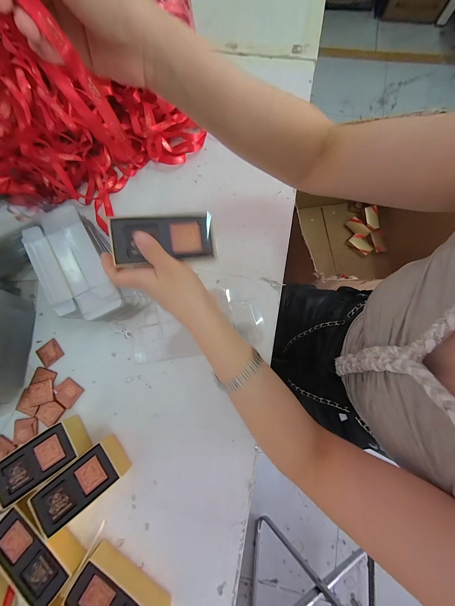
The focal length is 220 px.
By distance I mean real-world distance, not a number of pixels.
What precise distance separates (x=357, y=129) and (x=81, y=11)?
264mm

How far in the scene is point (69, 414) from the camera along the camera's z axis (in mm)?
322

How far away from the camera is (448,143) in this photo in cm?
18.9

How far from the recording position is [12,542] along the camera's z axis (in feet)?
0.881

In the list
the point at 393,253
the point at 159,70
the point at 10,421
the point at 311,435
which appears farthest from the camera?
the point at 393,253

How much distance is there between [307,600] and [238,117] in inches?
43.19

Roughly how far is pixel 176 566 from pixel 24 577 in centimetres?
18.0

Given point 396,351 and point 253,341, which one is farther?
point 253,341

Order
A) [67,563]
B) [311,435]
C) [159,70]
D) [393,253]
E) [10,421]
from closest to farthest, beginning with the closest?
[159,70] → [311,435] → [67,563] → [10,421] → [393,253]

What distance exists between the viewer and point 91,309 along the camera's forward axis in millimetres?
313

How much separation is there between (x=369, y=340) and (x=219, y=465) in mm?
265

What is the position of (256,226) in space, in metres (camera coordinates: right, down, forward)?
(0.051, -0.134, 0.381)

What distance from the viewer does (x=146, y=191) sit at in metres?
0.400

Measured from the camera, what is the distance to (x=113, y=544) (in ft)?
0.947

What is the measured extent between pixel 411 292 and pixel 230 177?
332 millimetres

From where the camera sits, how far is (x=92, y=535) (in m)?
0.291

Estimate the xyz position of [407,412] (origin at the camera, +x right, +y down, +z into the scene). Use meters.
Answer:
(0.169, 0.103, 0.203)

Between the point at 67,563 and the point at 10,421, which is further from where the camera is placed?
the point at 10,421

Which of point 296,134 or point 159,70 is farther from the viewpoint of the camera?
point 296,134

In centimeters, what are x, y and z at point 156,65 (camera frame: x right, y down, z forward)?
(-6.2, -20.8, 18.9)

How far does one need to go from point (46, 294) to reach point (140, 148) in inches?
12.15

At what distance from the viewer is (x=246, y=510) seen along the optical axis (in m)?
0.293

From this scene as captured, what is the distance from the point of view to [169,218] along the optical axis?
251 mm
